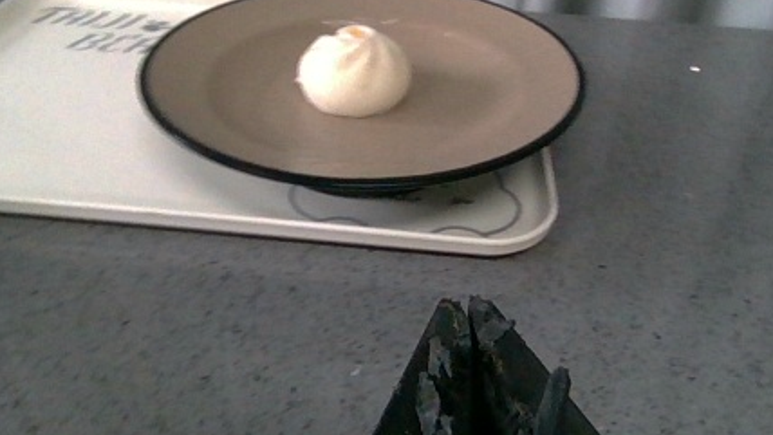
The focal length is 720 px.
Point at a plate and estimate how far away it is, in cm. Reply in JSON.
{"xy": [495, 89], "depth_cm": 39.1}
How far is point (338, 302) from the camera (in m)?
0.297
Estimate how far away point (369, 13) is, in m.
0.464
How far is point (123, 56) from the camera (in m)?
0.497
